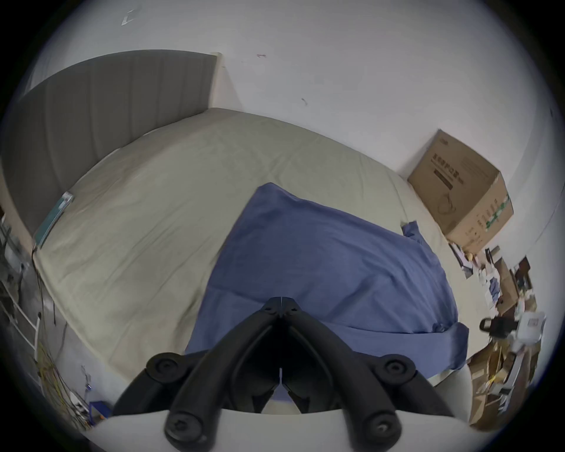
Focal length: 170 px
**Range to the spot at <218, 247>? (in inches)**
9.6 inches

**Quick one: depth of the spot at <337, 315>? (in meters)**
0.217 meters

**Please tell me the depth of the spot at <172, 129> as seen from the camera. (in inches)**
19.5 inches

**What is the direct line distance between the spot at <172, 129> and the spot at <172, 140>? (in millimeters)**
131 millimeters

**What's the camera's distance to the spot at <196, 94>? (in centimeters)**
62.3 centimeters

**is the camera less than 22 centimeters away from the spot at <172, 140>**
nope

